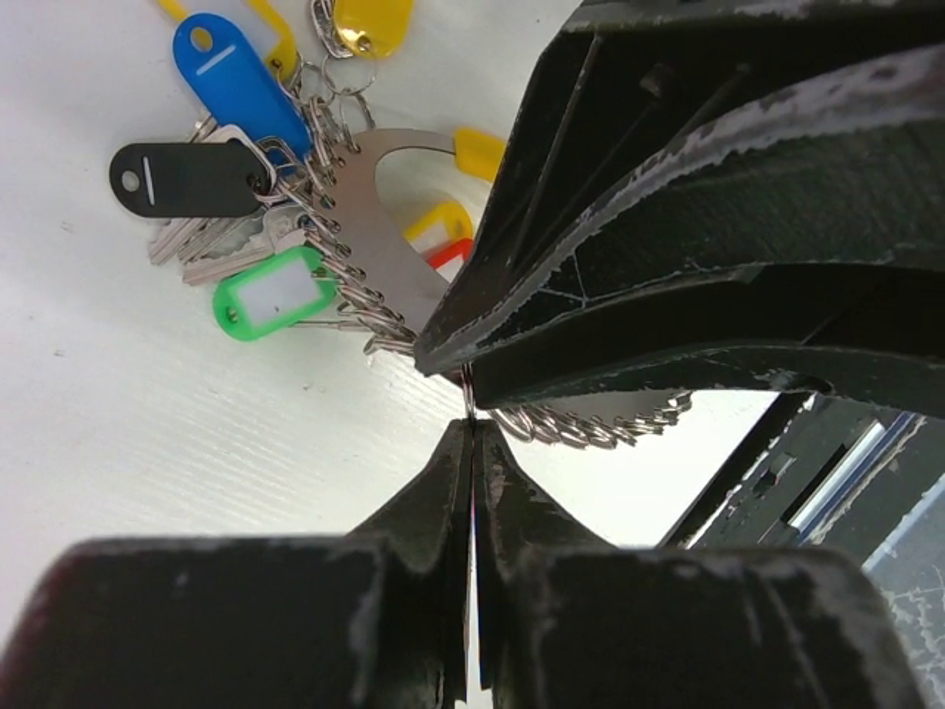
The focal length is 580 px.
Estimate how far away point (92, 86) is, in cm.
16.7
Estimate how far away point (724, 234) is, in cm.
6.7
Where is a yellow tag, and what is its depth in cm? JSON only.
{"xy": [372, 25], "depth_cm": 17.5}
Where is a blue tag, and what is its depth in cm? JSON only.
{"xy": [217, 62], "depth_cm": 16.6}
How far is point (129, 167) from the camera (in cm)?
17.4
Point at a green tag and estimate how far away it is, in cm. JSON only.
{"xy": [281, 291], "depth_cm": 20.0}
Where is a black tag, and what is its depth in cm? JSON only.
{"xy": [158, 177], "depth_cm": 17.5}
